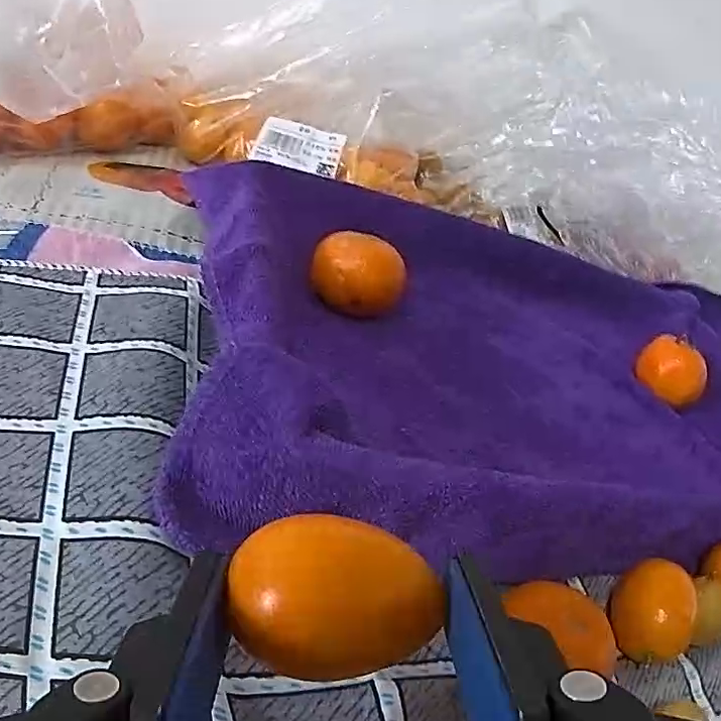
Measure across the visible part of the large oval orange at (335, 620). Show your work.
Physical span ≈ 2.9 cm
Edge pixels: (335, 516), (335, 679)
Span in pixels = 679 - 516 = 163 px
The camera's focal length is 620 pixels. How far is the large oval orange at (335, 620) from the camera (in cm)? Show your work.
Distance = focal length · physical span / span in pixels = 620 · 2.9 / 163 = 11.0 cm
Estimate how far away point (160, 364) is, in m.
0.203
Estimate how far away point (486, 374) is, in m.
0.279
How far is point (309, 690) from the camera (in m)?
0.141
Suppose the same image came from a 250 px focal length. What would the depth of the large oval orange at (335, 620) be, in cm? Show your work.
Distance = focal length · physical span / span in pixels = 250 · 2.9 / 163 = 4.4 cm
